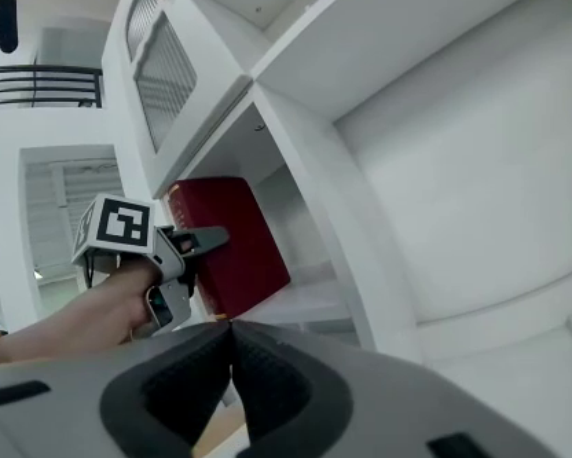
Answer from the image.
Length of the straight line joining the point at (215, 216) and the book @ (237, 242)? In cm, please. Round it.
Close to 5 cm.

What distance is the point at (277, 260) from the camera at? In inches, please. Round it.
The camera is 15 in from the point at (277, 260).

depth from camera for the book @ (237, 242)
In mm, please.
It's 323 mm away.

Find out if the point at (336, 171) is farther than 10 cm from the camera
yes

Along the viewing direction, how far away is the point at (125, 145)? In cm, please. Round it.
That's 105 cm.

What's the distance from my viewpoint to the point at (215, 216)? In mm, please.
307 mm or so.

